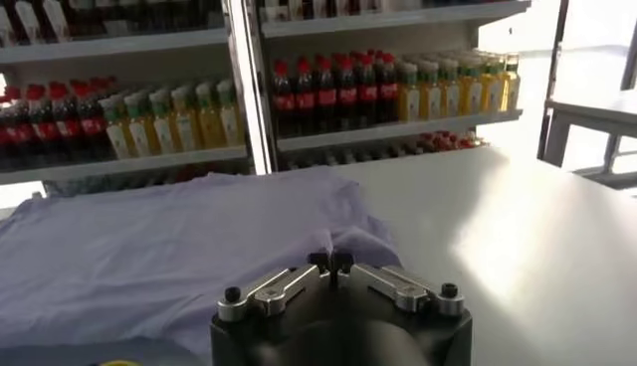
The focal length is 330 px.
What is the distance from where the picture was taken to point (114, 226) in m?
0.459

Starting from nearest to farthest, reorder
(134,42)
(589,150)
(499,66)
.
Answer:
(134,42) → (499,66) → (589,150)

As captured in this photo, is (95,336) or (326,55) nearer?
(95,336)

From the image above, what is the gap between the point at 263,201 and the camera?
0.493 m

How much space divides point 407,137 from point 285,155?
0.520m

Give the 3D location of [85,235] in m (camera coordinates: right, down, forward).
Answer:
(-0.323, 0.065, 0.445)

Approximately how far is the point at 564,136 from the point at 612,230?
812mm

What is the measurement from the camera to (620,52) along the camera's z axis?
5.929ft

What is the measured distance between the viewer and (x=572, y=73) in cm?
182.6

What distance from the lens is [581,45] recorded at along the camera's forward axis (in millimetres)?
1766

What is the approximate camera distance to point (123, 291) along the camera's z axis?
0.324m

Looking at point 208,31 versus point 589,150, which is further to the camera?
point 589,150

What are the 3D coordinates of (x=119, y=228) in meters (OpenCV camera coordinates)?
(-0.281, 0.057, 0.455)

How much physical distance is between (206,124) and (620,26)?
2.180 meters

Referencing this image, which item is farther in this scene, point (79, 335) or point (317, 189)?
point (317, 189)

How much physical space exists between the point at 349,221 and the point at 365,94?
2.540 ft

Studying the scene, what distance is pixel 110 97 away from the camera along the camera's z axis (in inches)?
41.36

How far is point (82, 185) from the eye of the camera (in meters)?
1.255

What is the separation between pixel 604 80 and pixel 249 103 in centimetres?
206.3

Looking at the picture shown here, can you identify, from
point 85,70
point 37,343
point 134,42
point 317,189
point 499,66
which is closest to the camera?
point 37,343

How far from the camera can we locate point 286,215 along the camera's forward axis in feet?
1.465

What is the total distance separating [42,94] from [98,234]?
3.037ft

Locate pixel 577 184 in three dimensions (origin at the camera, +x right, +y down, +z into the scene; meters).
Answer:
(0.356, -0.004, 0.456)
